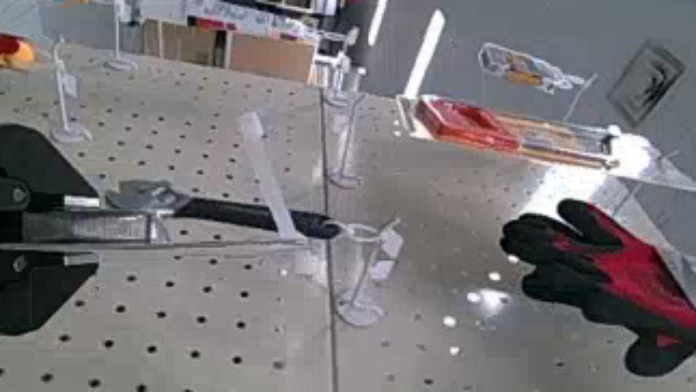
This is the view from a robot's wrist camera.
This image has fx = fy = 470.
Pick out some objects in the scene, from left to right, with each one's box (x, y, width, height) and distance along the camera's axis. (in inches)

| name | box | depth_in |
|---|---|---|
| white pegboard hook | [50, 37, 43, 105] | 18.3 |
| white pegboard hook | [328, 95, 36, 95] | 19.6 |
| white pegboard hook | [334, 218, 69, 109] | 14.6 |
| red packaged tool | [416, 95, 103, 56] | 17.6 |

